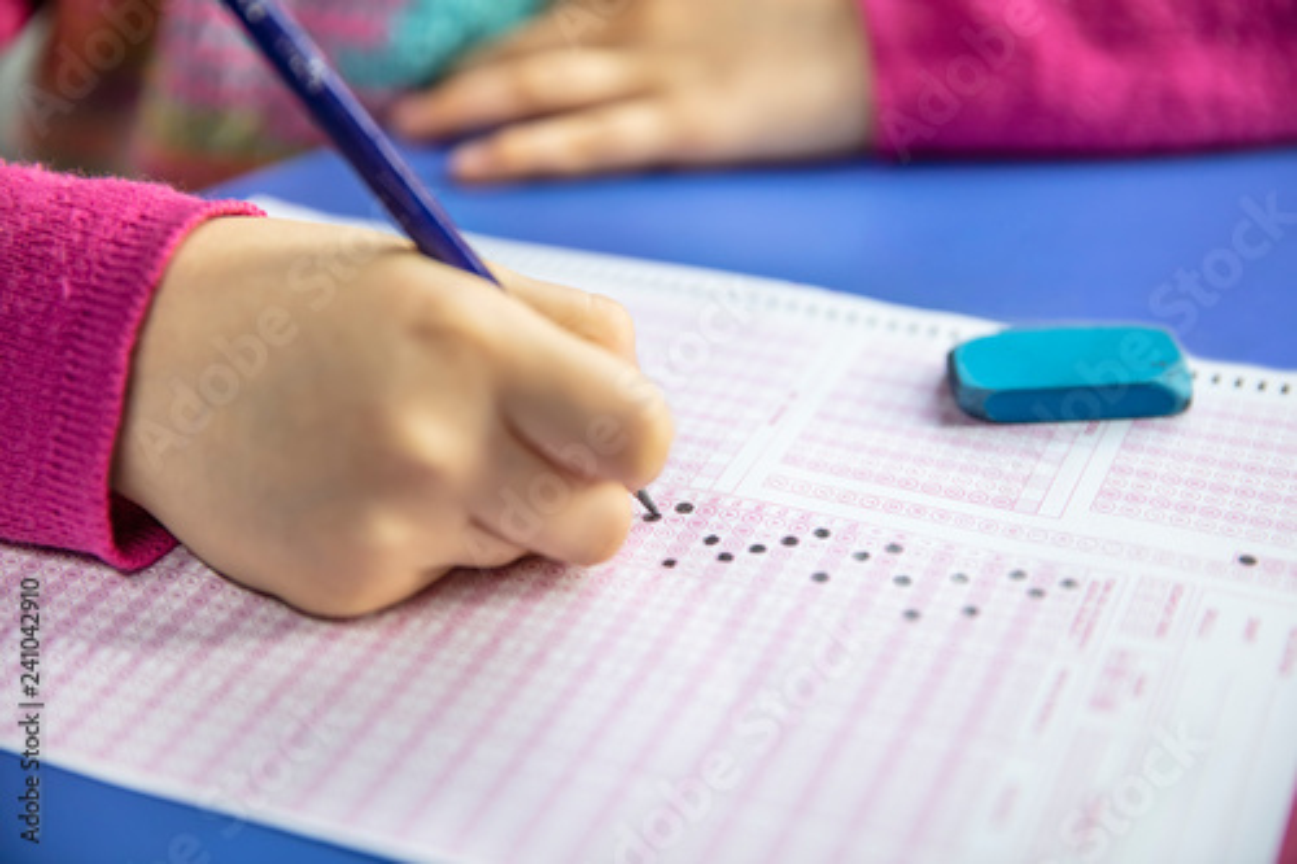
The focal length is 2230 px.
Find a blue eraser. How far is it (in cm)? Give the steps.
Position in the image: (1070, 374)
Opposite edges: (950, 377), (1186, 372)
Span in the image = sqrt((1186 - 950)^2 + (377 - 372)^2) = 236 px
Physical span: about 4.8 cm
Depth = focal length * physical span / span in the image = 2230 * 4.8 / 236 = 45.4 cm
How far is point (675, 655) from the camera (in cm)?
38.9
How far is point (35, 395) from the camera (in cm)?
41.8
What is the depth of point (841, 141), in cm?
60.8
